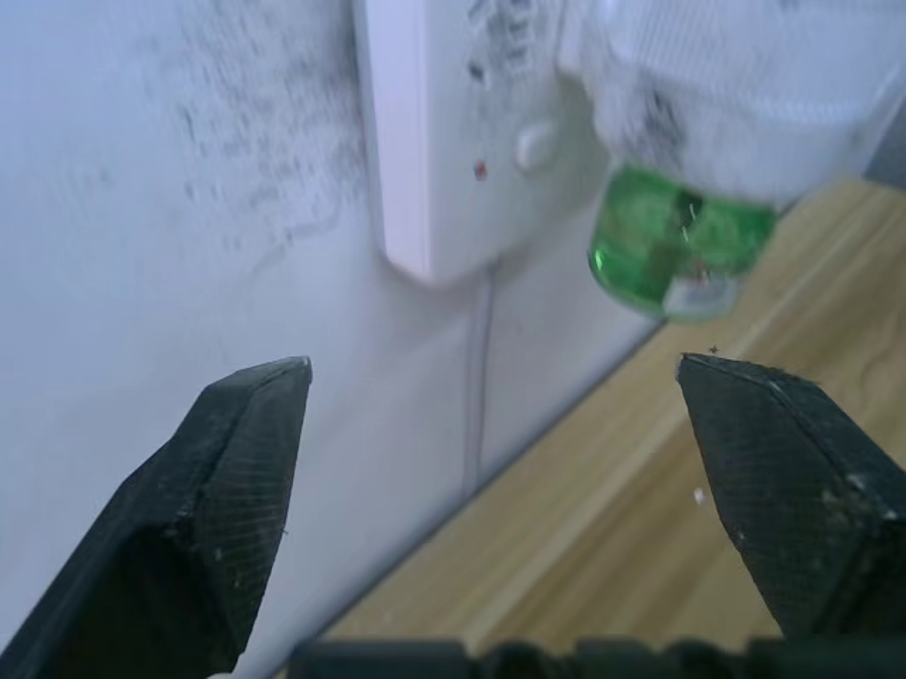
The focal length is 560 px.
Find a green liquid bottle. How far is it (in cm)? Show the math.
Location: (674, 251)
Edges: (596, 226), (748, 272)
Size in the image = √((748 − 596)² + (272 − 226)²) = 159 px
Physical size ≈ 4.1 cm
Depth = focal length × physical size / size in the image = 560 × 4.1 / 159 = 14.4 cm
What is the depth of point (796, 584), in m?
0.071
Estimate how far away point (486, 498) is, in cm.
32.2
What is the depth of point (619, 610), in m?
0.271
